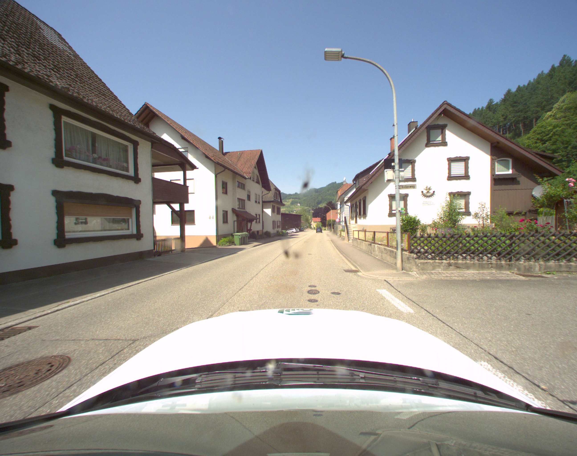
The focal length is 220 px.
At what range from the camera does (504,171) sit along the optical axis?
15.1 metres

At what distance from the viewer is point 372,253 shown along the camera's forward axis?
11330 millimetres

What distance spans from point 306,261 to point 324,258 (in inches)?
47.0

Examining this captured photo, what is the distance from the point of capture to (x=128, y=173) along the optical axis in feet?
31.2

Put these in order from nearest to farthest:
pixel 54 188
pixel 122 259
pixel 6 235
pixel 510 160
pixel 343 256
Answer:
1. pixel 6 235
2. pixel 54 188
3. pixel 122 259
4. pixel 343 256
5. pixel 510 160

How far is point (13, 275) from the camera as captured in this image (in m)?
5.93

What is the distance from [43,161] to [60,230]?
215 centimetres

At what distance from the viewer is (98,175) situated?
819 cm

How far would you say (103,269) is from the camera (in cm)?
795

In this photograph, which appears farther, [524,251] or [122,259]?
[122,259]

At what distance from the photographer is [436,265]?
6.67 metres

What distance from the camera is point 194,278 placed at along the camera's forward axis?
6875 mm

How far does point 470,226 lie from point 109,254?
62.7ft

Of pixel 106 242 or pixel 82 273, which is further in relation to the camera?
pixel 106 242

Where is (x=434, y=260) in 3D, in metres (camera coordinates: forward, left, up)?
(6.72, -4.42, -1.04)

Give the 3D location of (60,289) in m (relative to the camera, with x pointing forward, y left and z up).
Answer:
(5.53, 5.94, -1.59)

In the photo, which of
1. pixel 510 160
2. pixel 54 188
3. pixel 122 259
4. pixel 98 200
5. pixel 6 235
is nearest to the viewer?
pixel 6 235

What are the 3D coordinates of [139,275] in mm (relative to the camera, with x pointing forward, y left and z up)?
(7375, 5241, -1639)

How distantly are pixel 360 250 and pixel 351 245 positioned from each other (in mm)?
3971

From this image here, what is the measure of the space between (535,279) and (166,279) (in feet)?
32.8

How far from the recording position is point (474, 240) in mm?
6940

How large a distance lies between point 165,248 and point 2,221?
20.2 feet
